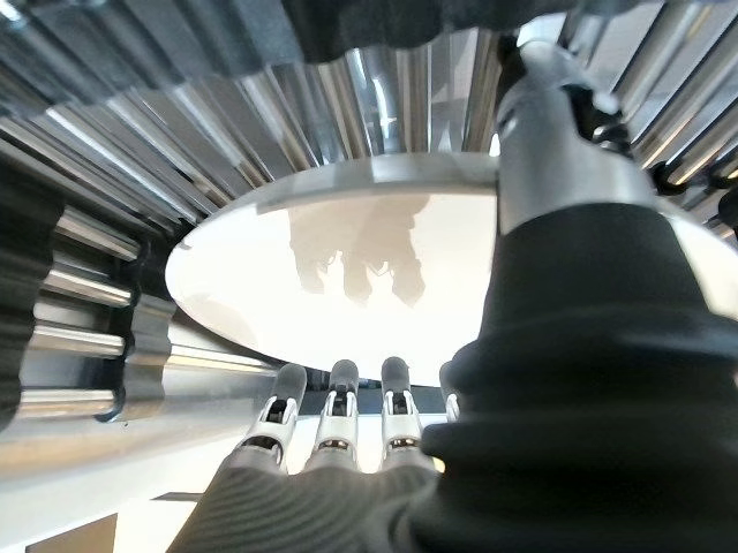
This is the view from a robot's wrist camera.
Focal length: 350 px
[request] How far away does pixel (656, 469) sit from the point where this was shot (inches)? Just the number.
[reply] 1.6
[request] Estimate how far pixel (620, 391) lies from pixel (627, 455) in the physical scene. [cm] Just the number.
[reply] 0.7
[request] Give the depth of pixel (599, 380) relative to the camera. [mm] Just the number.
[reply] 45
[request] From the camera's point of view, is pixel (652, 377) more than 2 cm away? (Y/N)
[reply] Y
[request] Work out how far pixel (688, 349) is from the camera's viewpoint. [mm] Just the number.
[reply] 42
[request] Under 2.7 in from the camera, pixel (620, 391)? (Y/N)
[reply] Y
